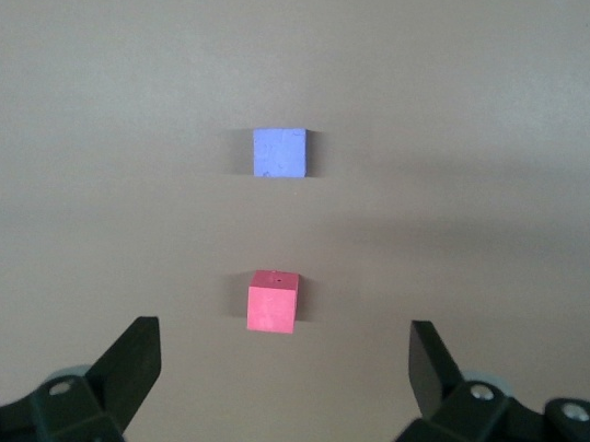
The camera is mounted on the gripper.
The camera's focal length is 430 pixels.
Which way and how far, horizontally and vertically, to line the fingers up with the purple-blue cube @ (x=278, y=147) (meters)? Digits only. Positive means right and down.
=> -0.031, -0.076
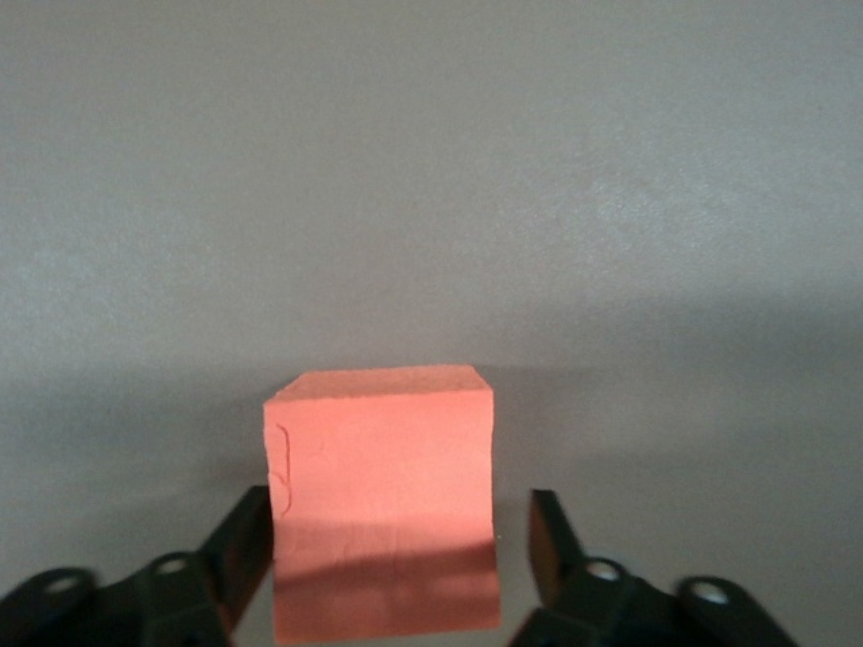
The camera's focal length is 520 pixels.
Which way and how far, horizontally and vertically, to line the fingers up with the orange block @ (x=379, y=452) (meters)? Digits only. Count right and down as positive.
=> -0.003, -0.036
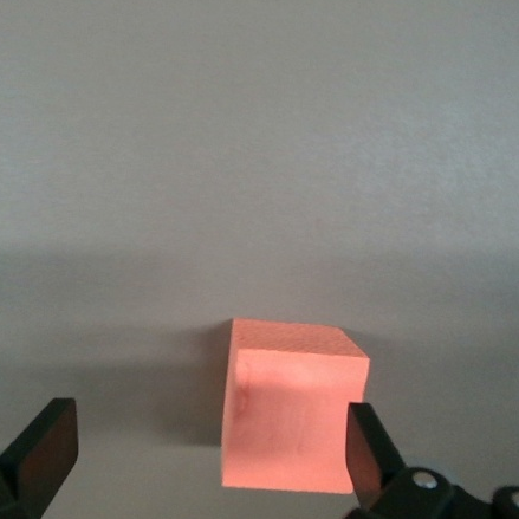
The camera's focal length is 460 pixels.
Which way and how far, horizontally and vertically, to line the fingers up with the orange block (meters)? Digits only. Use signs: + is right and down.
=> 0.034, -0.008
